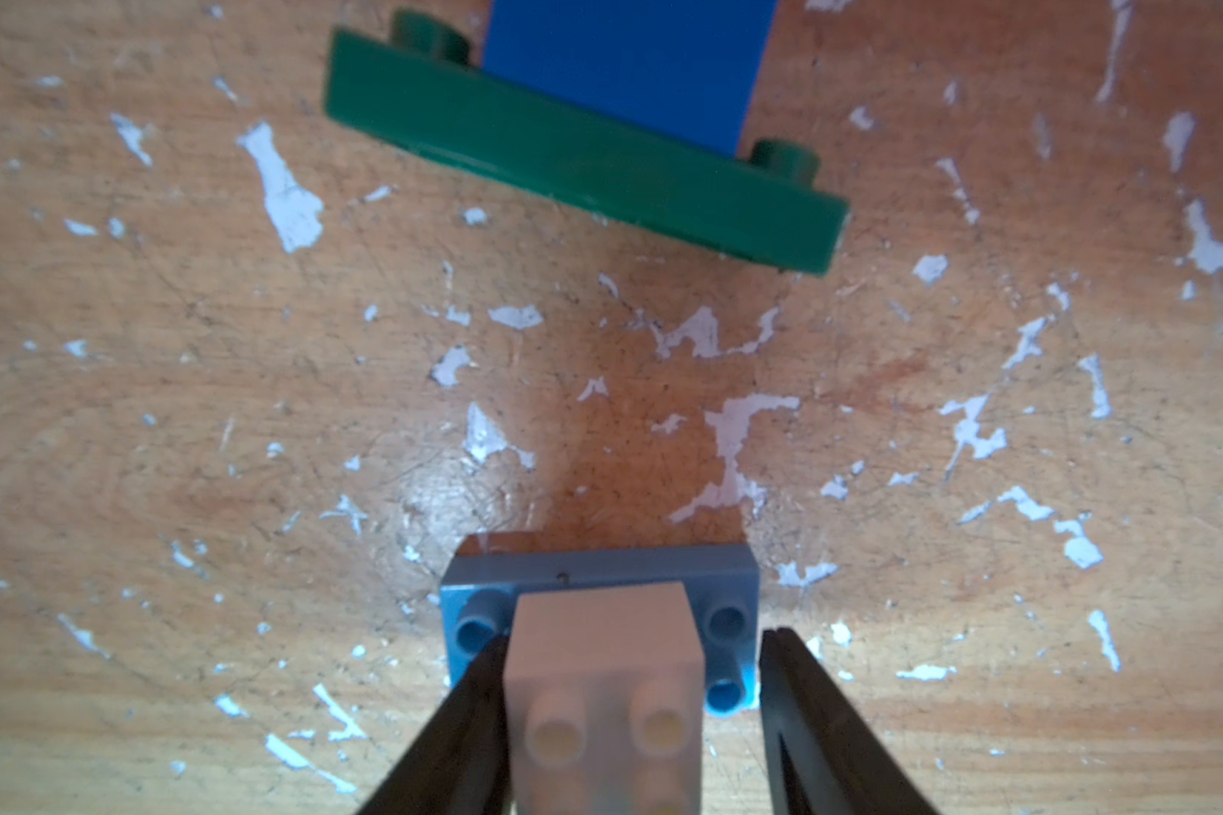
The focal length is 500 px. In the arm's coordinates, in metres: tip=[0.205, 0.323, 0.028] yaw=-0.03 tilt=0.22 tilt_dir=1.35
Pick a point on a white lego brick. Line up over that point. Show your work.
White lego brick: pixel (605, 665)
Spot straight below the gripper: (644, 658)
Gap right in the image ≈ -0.007 m
Gap up in the image ≈ 0.014 m
Image right, in the arm's axes = (cos(yaw), sin(yaw)) = (cos(-0.03), sin(-0.03)) = (1.000, -0.030)
Image up, in the arm's axes = (-sin(yaw), cos(yaw)) = (0.030, 1.000)
Move = gap right × image right + gap up × image up = -0.007 × (1.000, -0.030) + 0.014 × (0.030, 1.000) = (-0.007, 0.014) m
Target = tip + move = (0.205, 0.323) + (-0.007, 0.014) = (0.198, 0.337) m
Length of the move = √((-0.007)² + 0.014²) = 0.016 m
Lined up before the move (within 0.02 m)? 0.016 < 0.02, so yes
